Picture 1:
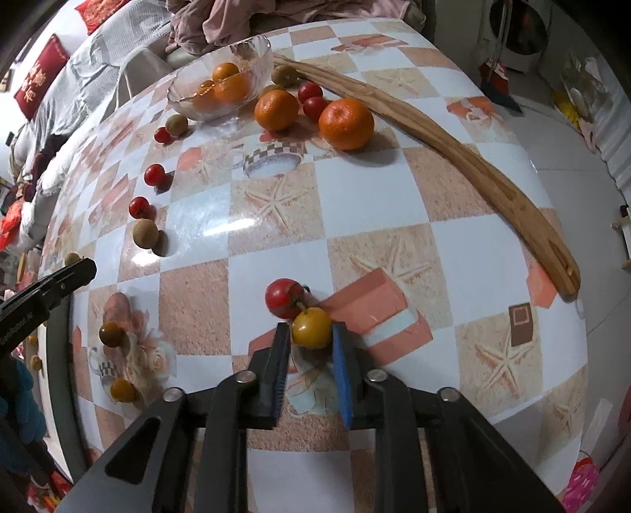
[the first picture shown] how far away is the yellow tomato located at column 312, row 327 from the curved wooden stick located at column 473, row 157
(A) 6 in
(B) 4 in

(A) 6 in

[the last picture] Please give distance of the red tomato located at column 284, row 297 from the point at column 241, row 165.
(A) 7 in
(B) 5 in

(B) 5 in

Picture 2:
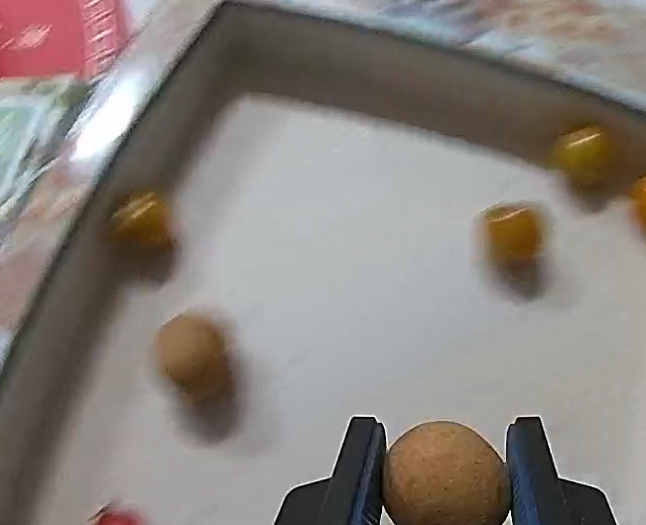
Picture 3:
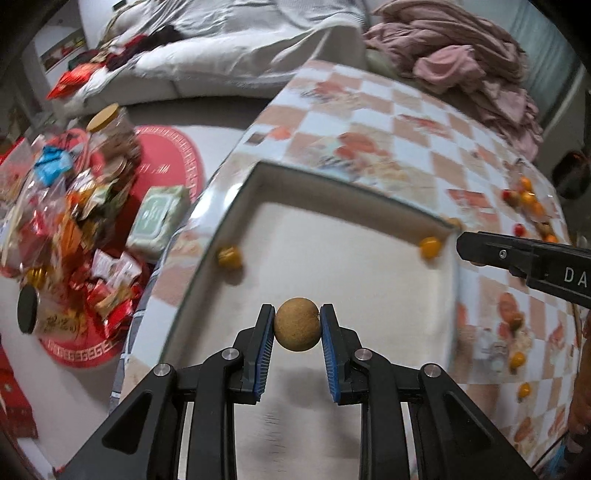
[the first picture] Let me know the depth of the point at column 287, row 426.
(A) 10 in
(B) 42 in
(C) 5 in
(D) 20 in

(C) 5 in

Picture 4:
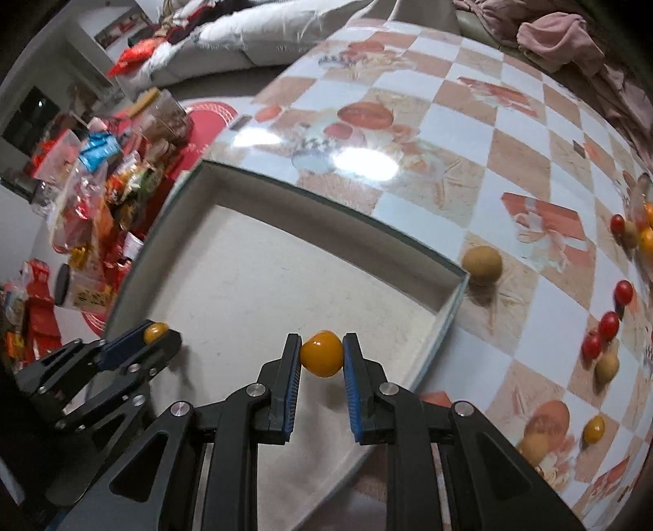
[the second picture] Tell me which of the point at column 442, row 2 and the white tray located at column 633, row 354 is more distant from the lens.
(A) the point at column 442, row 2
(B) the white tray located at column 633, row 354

(A) the point at column 442, row 2

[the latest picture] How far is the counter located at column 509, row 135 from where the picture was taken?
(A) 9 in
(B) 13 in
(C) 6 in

(C) 6 in

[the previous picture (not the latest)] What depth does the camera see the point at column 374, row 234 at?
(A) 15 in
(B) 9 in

(B) 9 in

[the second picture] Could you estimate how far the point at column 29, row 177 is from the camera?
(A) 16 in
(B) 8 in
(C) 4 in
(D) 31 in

(A) 16 in

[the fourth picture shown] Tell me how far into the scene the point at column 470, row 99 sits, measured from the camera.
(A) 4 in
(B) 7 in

(B) 7 in

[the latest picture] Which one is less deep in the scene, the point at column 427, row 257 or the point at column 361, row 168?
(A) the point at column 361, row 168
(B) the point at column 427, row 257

(B) the point at column 427, row 257

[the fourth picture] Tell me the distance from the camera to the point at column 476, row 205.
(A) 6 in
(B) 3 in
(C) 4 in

(A) 6 in

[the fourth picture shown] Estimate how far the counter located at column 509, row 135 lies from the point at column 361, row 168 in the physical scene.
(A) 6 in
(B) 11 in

(A) 6 in

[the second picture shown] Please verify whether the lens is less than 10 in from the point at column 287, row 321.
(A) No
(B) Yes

(B) Yes

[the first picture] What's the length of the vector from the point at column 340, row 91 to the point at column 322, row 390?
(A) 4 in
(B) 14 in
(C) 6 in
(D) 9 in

(D) 9 in

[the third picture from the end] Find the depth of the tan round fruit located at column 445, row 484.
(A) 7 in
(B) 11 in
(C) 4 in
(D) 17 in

(C) 4 in

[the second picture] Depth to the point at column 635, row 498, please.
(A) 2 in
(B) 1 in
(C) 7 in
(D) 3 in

(C) 7 in

